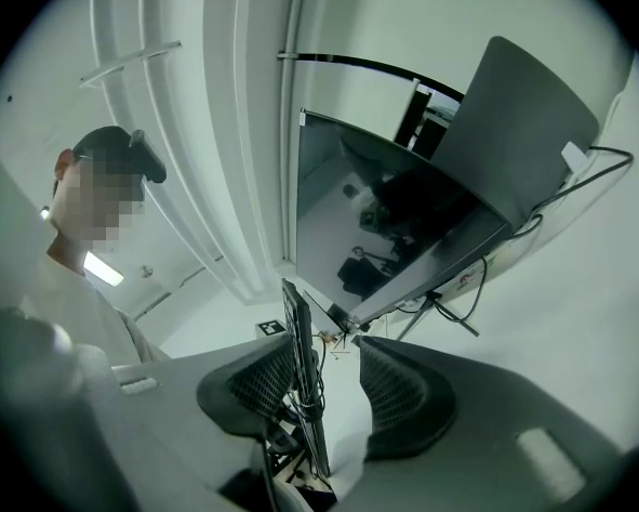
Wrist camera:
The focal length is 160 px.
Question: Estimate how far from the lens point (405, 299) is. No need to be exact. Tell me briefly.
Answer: It's 370 millimeters away.

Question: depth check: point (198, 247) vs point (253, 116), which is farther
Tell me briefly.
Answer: Point (198, 247).

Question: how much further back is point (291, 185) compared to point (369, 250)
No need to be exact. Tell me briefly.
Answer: 726 millimeters.

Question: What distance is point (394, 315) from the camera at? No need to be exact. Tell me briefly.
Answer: Approximately 647 millimeters.

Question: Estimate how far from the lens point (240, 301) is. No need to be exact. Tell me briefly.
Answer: Close to 2215 millimeters.

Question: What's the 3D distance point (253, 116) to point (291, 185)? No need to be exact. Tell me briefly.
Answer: The distance is about 503 millimeters.

